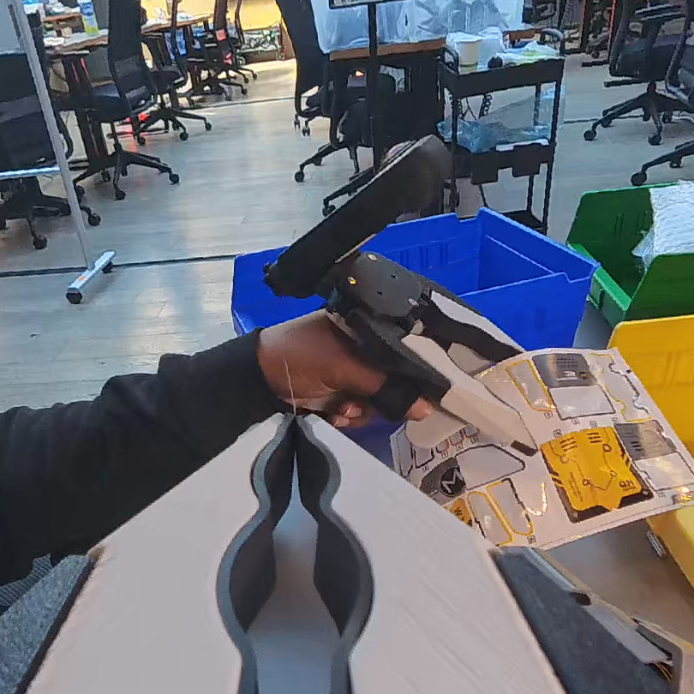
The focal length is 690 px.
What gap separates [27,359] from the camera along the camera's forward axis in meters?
2.505

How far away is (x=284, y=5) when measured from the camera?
3.988 metres

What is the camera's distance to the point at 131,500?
472 mm

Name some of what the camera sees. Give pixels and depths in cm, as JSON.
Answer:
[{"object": "blue bin", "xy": [488, 263], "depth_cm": 80.2}, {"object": "sheet", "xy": [577, 459], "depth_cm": 41.4}]

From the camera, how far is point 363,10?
292.6 cm

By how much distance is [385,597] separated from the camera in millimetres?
84

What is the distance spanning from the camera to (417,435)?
17.14 inches

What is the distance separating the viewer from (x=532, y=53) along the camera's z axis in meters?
2.670

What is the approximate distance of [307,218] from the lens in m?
3.761

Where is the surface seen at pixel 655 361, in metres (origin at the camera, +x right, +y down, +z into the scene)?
(0.225, 0.020, 0.530)
